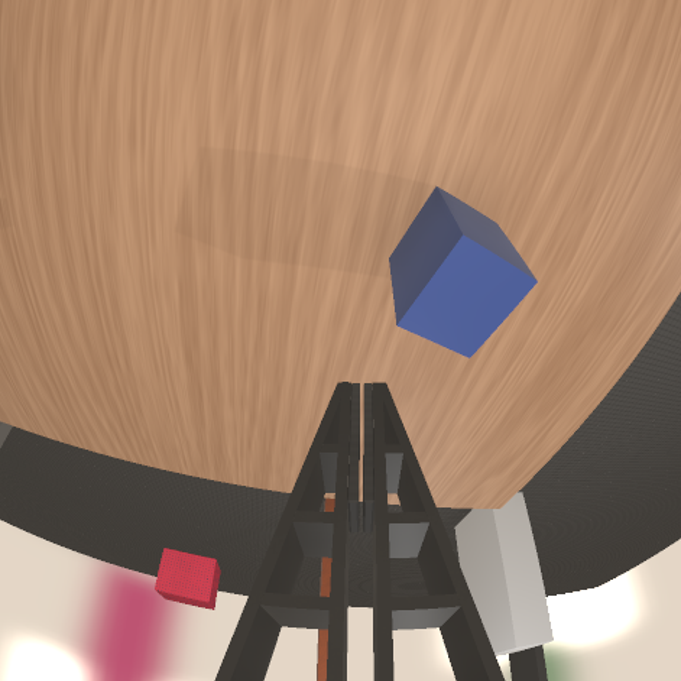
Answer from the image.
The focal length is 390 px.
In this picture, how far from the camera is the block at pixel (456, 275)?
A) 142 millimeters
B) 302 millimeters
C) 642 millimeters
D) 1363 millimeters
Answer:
A
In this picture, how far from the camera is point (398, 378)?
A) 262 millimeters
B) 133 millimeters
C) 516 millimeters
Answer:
A
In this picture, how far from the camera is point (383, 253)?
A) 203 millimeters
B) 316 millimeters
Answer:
A
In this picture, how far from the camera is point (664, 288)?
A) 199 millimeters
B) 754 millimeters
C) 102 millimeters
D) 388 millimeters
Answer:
A
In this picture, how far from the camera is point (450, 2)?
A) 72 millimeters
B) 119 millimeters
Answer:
B
